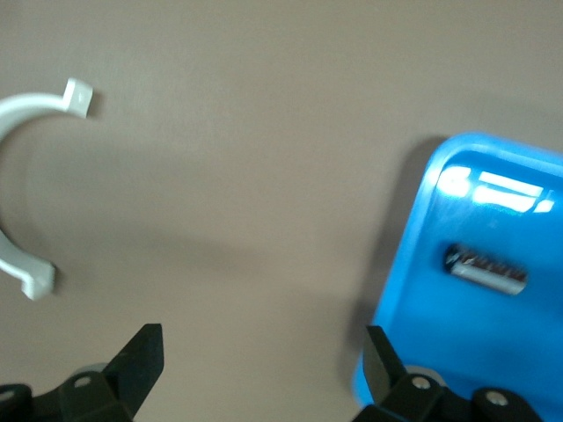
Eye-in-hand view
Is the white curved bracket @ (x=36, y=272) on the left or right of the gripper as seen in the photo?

left

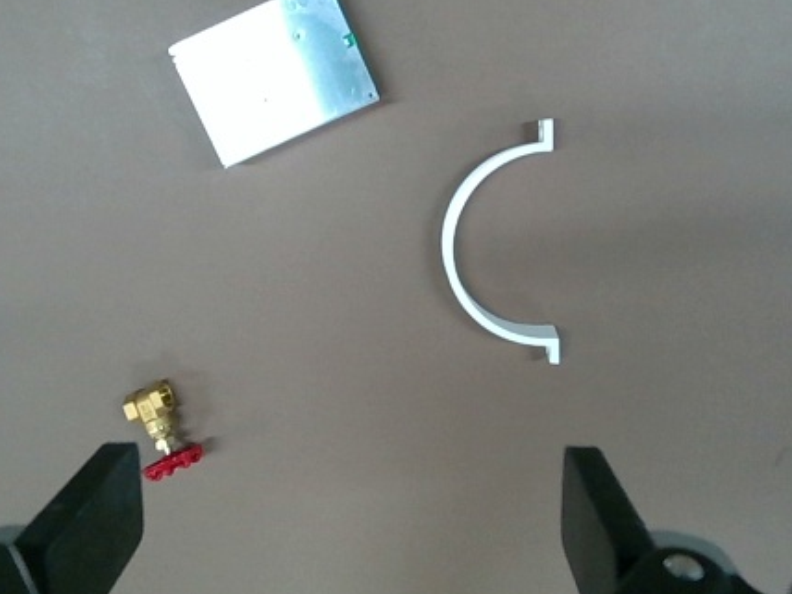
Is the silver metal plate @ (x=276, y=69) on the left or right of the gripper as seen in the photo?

left

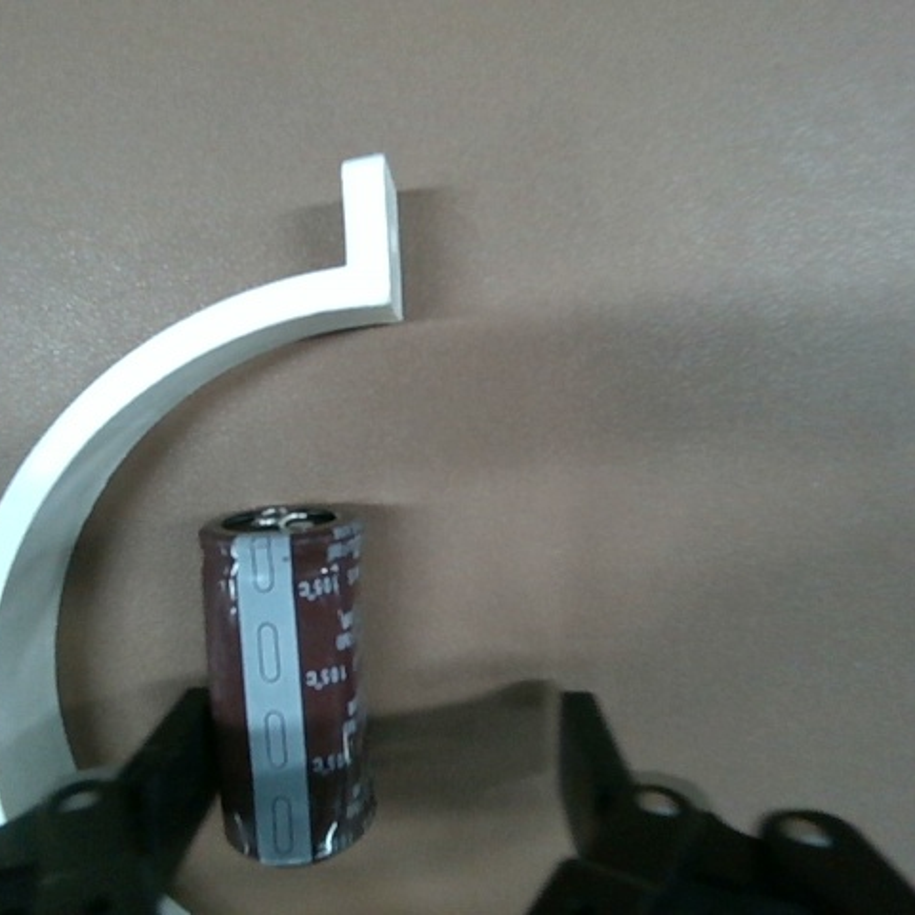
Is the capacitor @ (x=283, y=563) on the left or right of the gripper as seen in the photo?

left

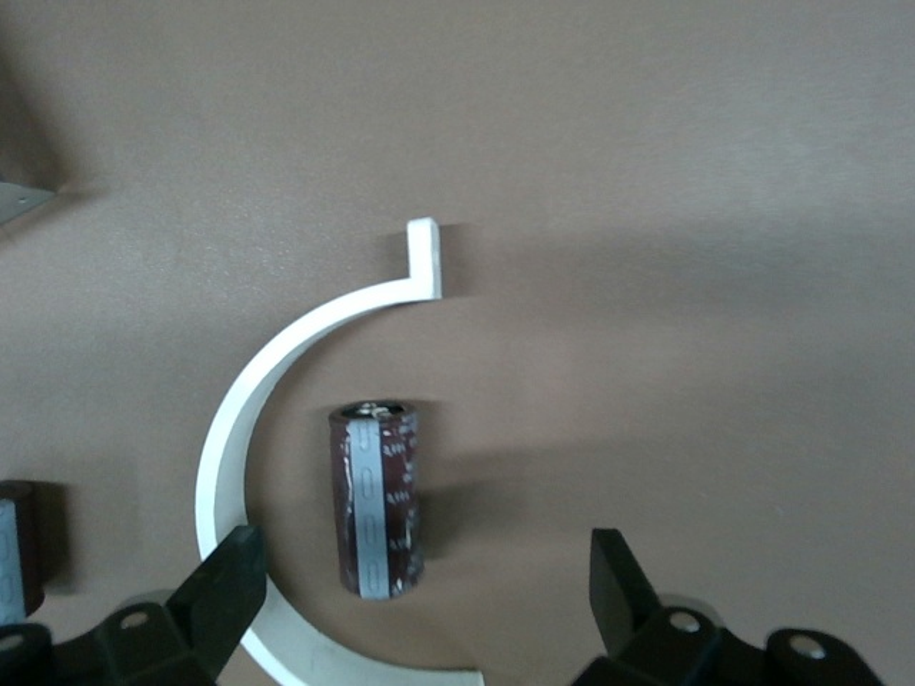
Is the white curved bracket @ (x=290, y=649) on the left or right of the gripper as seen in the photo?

left

